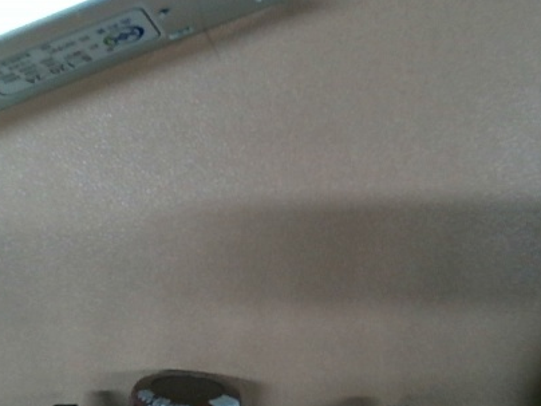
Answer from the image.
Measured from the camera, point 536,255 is 15 centimetres away.
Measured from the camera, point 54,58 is 13 centimetres away.
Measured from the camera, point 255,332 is 15 centimetres away.
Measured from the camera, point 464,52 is 15 centimetres away.
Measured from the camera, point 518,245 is 15 centimetres away.
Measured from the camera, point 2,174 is 15 centimetres away.
